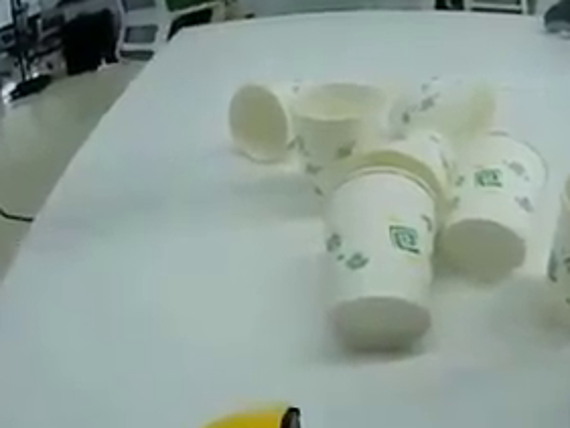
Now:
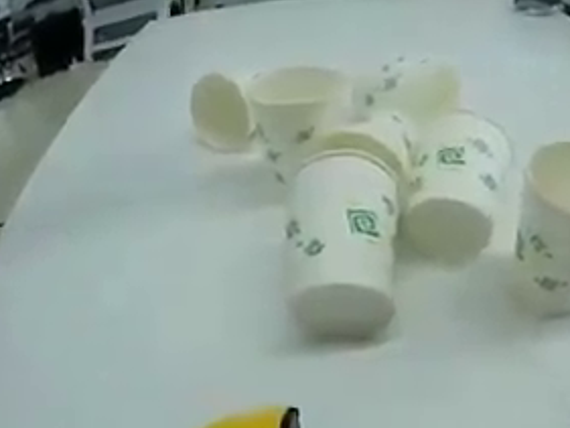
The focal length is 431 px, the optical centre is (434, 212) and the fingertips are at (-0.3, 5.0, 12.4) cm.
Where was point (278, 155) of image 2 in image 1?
[319, 169]
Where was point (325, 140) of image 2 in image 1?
[366, 157]
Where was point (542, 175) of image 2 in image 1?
out of view
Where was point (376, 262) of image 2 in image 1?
[416, 278]
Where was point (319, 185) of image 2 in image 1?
[361, 201]
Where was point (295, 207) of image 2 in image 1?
[335, 221]
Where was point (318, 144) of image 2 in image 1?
[358, 160]
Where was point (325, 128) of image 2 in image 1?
[365, 145]
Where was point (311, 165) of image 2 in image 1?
[352, 181]
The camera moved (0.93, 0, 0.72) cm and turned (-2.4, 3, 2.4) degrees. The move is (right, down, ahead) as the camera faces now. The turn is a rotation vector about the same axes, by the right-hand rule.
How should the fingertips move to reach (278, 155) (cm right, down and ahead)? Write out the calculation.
In image 1: (319, 169)
Lens distortion: too large to triangulate
Estimated depth ≈ 29.1 cm
Right of the camera ≈ -11.0 cm
Down from the camera ≈ -4.1 cm
From the fingertips = (right, down, depth) - fingertips = (-11.0, -4.1, 29.1) - (-0.3, 5.0, 12.4) = (-10.7, -9.1, 16.7) cm
Would the fingertips close on that exact spot? no
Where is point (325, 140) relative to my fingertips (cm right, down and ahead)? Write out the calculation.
In image 1: (366, 157)
Lens distortion: too large to triangulate
Estimated depth ≈ 26.0 cm
Right of the camera ≈ -6.8 cm
Down from the camera ≈ -4.5 cm
From the fingertips = (right, down, depth) - fingertips = (-6.8, -4.5, 26.0) - (-0.3, 5.0, 12.4) = (-6.5, -9.5, 13.6) cm
Would the fingertips close on that exact spot? no
